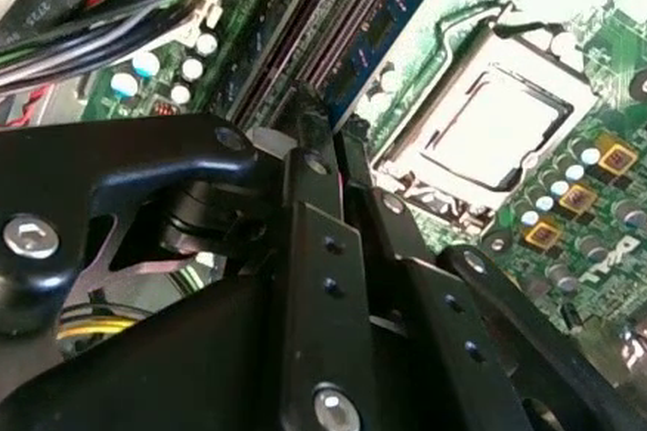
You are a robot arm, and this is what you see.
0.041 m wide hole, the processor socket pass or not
No

